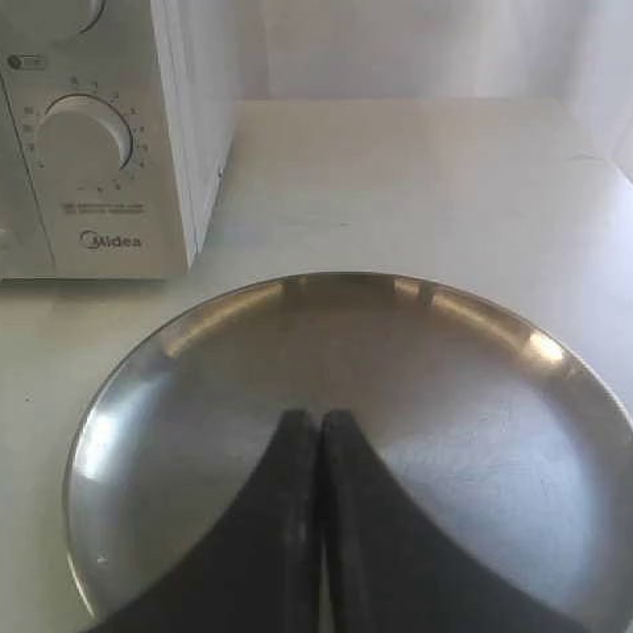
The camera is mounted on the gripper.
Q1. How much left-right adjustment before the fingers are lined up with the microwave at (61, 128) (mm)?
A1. Maybe 121 millimetres left.

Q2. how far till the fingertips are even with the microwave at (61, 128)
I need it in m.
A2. 0.234 metres or so.

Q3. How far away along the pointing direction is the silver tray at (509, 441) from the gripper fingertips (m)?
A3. Roughly 0.148 metres ahead of the tips.

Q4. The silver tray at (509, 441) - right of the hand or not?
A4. Yes.

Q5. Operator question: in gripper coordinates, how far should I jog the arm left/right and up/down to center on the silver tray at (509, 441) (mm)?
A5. Shift 91 millimetres right and 91 millimetres down.

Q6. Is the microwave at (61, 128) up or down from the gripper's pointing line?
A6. The gripper should go up.

